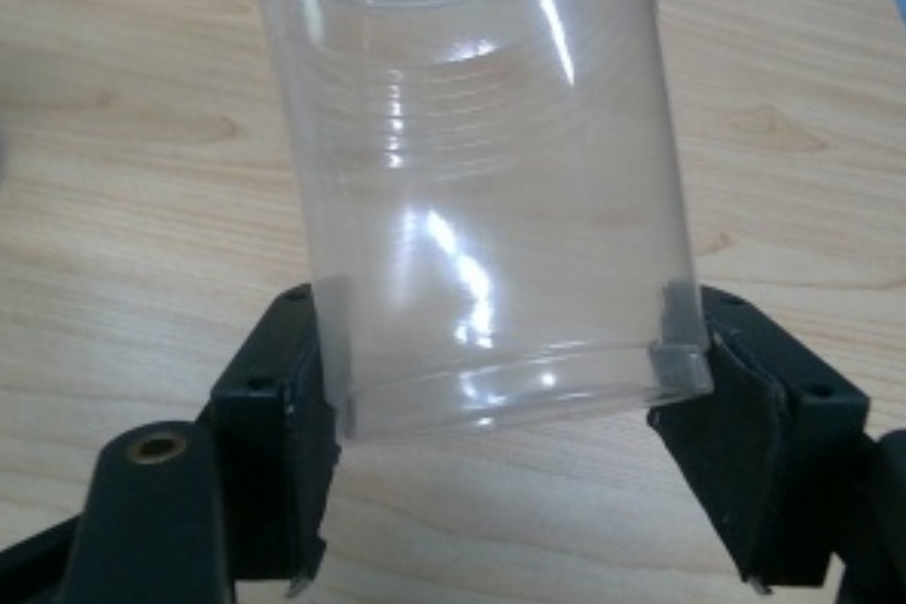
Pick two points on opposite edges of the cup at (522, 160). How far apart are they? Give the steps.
Actual size ≈ 4.6 cm
Opposite edges: (302, 194), (673, 137)
Size in pixels = √((673 - 302)² + (194 - 137)²) = 375 px
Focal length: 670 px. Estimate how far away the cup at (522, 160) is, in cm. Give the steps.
Distance = focal length × actual size / size in pixels = 670 × 4.6 / 375 = 8.2 cm
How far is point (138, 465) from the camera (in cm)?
6.3
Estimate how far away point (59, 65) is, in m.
0.220
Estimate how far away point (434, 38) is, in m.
0.076
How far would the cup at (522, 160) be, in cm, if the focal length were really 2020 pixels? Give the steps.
Distance = focal length × actual size / size in pixels = 2020 × 4.6 / 375 = 24.8 cm
